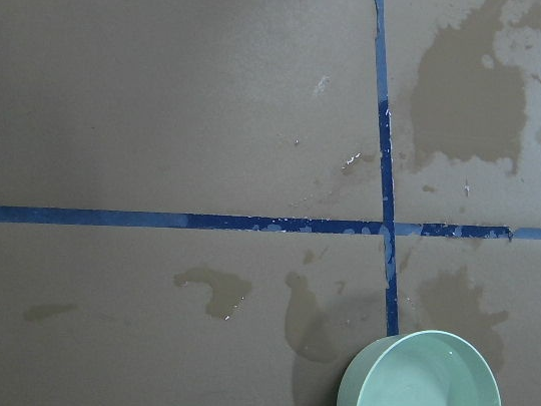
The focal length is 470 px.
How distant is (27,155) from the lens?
280 mm

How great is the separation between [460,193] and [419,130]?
6.5cm

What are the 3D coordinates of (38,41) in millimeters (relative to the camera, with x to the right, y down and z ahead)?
(-148, -103, 289)

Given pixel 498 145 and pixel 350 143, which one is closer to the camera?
pixel 350 143

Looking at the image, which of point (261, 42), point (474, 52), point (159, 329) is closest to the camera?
point (159, 329)

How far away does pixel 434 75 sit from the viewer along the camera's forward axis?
1.328 ft

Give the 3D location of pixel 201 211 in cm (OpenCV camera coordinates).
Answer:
(-4.7, 0.5, 31.7)

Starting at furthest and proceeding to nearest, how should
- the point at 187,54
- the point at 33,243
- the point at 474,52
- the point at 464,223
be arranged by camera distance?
the point at 474,52
the point at 464,223
the point at 187,54
the point at 33,243

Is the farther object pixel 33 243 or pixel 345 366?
pixel 345 366

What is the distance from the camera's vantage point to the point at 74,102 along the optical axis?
29.3 centimetres

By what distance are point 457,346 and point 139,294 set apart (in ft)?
0.735

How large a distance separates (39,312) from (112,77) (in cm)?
15.5

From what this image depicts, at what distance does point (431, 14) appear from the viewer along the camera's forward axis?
16.21 inches

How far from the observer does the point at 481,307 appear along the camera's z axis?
1.297ft

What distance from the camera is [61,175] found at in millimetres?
286

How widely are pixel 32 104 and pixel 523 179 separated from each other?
15.98 inches

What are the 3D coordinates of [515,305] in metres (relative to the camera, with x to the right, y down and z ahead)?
(0.210, 0.088, 0.409)

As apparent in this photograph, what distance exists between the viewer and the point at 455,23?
42.1 cm

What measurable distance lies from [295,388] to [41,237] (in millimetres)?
196

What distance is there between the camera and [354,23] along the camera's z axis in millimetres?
380

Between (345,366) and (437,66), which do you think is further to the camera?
(437,66)

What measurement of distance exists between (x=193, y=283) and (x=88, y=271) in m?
0.067

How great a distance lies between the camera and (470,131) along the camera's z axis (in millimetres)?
413
